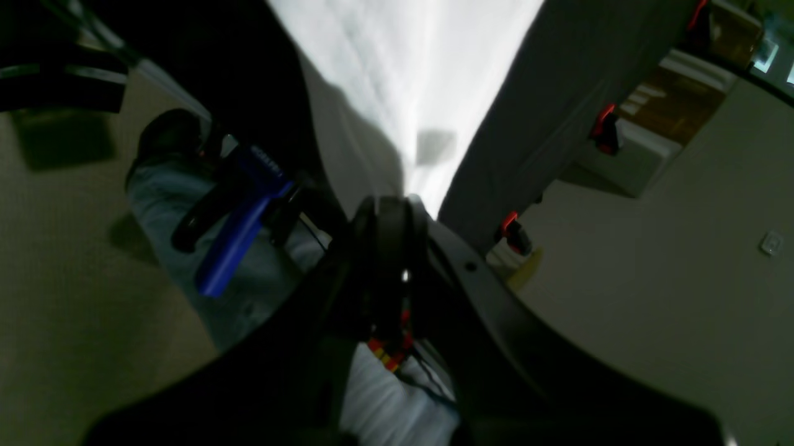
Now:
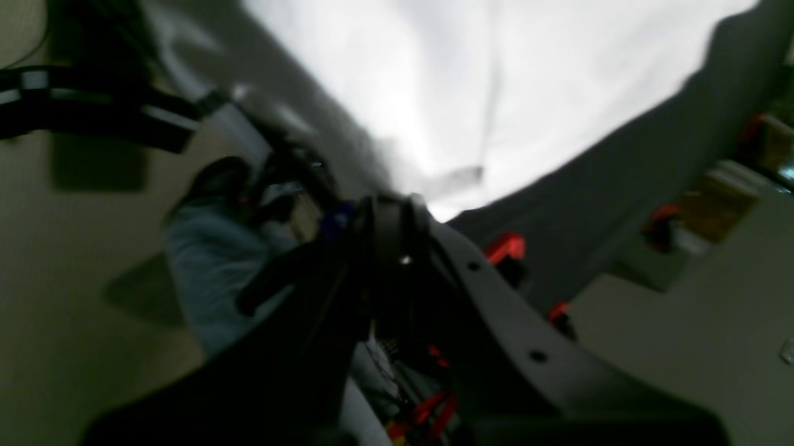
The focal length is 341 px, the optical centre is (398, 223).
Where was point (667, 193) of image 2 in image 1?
[610, 94]
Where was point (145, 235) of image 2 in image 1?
[111, 200]
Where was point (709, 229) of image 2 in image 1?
[678, 131]
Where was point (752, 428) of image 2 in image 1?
[711, 310]
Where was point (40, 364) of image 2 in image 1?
[42, 336]
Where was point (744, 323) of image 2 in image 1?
[709, 218]
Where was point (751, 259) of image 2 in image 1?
[719, 157]
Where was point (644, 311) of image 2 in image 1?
[617, 218]
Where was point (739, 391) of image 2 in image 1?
[701, 279]
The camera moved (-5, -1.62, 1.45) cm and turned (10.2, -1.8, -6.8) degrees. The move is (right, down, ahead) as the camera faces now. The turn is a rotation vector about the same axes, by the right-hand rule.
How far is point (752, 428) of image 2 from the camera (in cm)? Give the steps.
In image 1: (711, 310)
Lens distortion: too large to triangulate
Estimated depth ≈ 125.3 cm
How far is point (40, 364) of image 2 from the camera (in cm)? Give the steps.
In image 1: (42, 336)
Lens distortion: too large to triangulate
Estimated depth ≈ 88.0 cm
